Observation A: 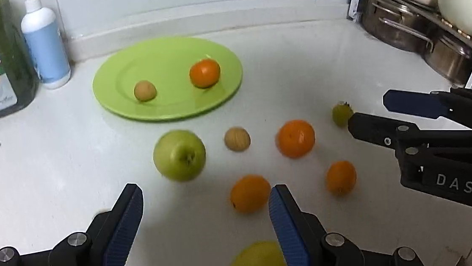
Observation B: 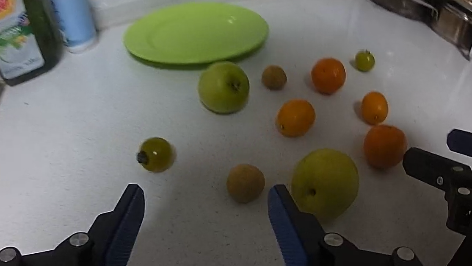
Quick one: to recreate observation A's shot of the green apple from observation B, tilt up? yes
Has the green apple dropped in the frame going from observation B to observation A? yes
